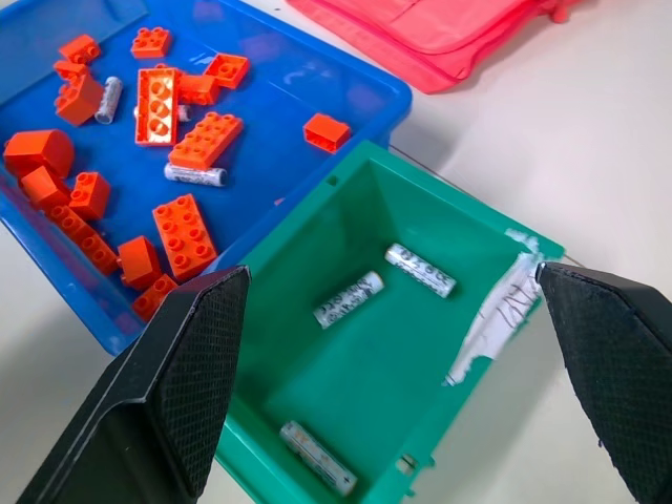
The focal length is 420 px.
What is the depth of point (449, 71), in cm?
34.0
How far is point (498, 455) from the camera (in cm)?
20.9
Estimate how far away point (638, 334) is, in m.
0.067
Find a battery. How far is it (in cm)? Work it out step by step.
Location: (397, 254)
Edge pixels: (389, 249), (451, 290)
Span in pixels = √((451 − 389)² + (290 − 249)²) = 74 px
Real span ≈ 4.5 cm
Depth = focal length × real span ÷ span in pixels = 420 × 4.5 ÷ 74 = 25.5 cm
